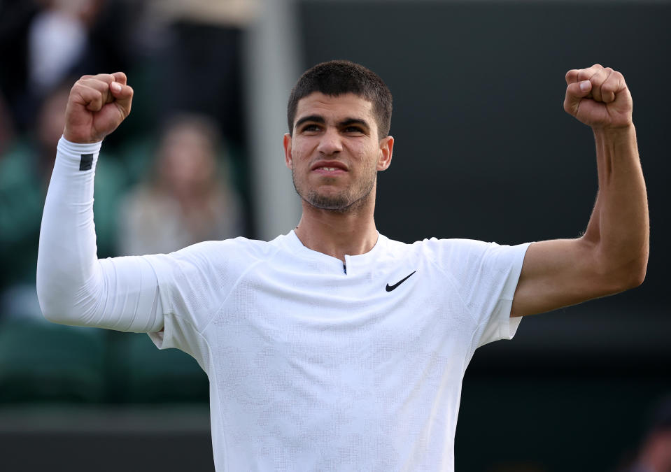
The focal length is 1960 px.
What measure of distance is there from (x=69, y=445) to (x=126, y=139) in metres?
5.39

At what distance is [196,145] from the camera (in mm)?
13687

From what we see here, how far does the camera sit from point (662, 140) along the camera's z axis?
659 inches

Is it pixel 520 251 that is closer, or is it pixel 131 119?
pixel 520 251

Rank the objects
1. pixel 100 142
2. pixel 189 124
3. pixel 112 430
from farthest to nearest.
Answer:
pixel 189 124 > pixel 112 430 > pixel 100 142

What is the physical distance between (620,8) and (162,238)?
5932 mm

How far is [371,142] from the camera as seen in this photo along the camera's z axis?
5926mm

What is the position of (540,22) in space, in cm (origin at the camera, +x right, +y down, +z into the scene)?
(179, -186, 1705)

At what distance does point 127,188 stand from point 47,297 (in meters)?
8.78

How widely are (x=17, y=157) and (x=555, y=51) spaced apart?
527 cm

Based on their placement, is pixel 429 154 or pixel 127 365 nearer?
pixel 127 365

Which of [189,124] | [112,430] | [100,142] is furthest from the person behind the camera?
[189,124]

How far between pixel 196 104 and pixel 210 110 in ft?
0.68

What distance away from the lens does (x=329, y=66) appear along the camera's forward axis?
609 cm

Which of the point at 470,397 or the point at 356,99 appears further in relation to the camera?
the point at 470,397

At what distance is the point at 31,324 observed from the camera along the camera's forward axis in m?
11.6

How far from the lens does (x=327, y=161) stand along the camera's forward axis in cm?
574

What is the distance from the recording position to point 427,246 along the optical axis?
604 cm

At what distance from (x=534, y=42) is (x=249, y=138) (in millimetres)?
2960

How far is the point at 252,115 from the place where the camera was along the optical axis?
15578 mm

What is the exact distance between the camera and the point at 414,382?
5473 millimetres

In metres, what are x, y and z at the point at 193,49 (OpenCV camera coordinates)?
(-1.13, -1.49, 15.64)

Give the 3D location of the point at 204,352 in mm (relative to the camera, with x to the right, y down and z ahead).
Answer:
(-378, 335, 5652)
